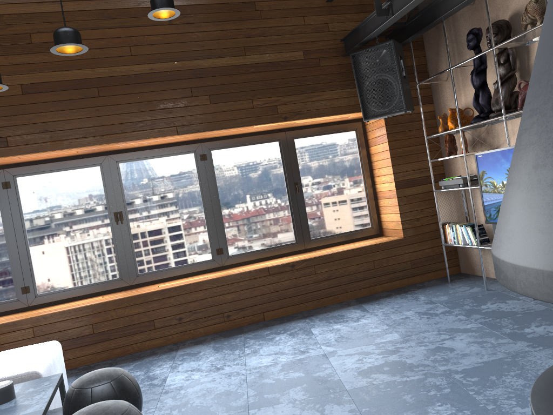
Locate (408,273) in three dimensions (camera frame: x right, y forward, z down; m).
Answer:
(1.46, 5.28, 0.74)

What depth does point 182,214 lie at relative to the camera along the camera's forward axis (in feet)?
16.7

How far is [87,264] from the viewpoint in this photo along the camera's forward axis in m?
4.80

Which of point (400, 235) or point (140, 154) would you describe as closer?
point (140, 154)

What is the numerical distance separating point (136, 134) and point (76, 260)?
4.66 feet

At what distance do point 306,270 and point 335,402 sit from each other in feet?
7.36

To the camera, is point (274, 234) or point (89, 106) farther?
point (274, 234)

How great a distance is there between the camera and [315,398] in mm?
2849

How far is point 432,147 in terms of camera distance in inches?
213

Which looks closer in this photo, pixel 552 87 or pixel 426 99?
pixel 552 87

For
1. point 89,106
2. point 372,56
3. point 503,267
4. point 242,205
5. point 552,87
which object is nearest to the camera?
point 552,87

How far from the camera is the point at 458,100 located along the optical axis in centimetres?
502

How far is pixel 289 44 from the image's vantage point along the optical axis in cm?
496

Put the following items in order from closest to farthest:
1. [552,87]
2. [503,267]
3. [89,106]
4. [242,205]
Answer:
[552,87] < [503,267] < [89,106] < [242,205]

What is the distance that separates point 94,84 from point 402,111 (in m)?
2.90

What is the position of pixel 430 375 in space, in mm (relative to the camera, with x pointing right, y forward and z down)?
(934, 2900, 1021)

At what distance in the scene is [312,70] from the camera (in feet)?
16.5

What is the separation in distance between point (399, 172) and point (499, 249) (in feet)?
12.9

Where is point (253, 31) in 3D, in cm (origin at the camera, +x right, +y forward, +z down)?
(-24, 485, -178)

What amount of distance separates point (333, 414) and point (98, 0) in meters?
4.05

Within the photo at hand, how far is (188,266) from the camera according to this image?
5065mm

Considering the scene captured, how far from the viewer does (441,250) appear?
541 cm

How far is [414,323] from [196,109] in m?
2.80
